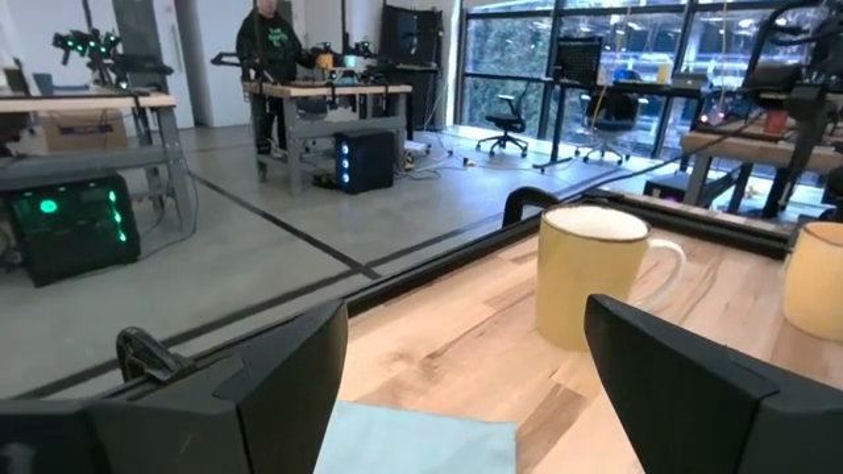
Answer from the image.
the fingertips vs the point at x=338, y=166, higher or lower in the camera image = lower
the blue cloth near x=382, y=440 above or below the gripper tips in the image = below
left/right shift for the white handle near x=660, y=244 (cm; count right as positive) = 20.4
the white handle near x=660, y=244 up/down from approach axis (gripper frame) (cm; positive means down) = 8.0
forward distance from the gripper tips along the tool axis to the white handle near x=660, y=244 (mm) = 269
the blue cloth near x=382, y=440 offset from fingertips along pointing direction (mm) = 132
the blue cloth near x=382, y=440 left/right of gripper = left
